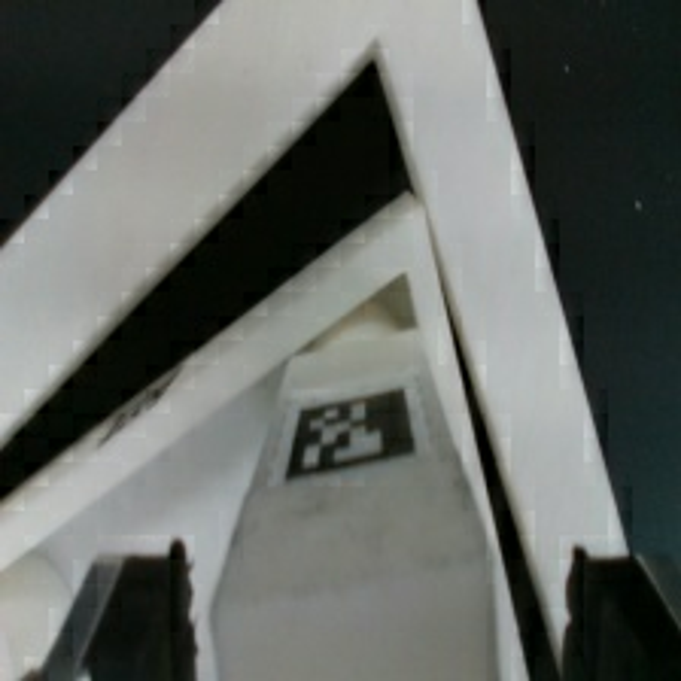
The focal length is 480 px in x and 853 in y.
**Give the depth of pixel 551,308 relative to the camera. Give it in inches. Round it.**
about 4 in

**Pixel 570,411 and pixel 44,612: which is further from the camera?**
pixel 44,612

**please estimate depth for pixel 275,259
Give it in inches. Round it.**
about 5 in

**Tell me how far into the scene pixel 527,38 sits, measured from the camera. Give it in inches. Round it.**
about 5 in

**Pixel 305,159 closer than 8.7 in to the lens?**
yes

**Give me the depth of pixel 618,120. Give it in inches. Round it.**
about 5 in

